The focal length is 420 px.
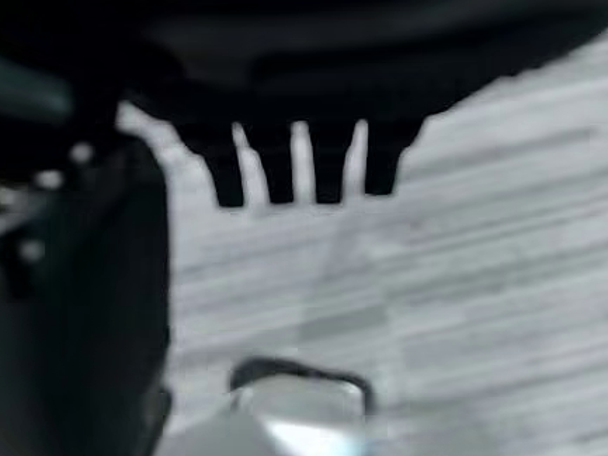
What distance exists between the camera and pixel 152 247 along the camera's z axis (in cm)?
9.4

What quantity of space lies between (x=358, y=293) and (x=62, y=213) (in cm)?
52.2

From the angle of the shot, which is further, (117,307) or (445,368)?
(445,368)

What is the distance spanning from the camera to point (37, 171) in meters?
0.073

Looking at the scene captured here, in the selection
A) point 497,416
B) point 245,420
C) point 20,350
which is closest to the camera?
point 20,350

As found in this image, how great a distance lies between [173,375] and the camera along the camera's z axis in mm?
565

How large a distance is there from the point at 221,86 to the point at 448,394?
553mm

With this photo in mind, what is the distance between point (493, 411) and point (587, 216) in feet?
0.965

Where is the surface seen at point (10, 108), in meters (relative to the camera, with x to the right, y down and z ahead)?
(-0.047, -0.019, 0.069)

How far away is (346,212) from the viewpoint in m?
0.605

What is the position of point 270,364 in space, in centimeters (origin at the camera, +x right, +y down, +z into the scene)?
(-4.3, 17.5, 55.8)

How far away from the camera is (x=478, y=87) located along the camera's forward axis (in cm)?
7.1

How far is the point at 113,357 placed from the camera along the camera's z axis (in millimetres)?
94

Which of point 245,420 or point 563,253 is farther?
point 563,253

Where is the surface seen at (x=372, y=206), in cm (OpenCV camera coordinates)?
(9.9, -3.1, 60.4)

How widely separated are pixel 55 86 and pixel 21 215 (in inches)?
0.83

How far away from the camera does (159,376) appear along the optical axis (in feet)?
0.385

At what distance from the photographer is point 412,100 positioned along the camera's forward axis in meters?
0.077

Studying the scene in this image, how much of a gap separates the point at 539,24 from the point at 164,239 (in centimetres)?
8.5

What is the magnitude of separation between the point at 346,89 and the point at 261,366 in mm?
530

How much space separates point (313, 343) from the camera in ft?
1.837

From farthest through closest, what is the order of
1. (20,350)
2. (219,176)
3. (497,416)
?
(497,416)
(219,176)
(20,350)

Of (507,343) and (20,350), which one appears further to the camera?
(507,343)
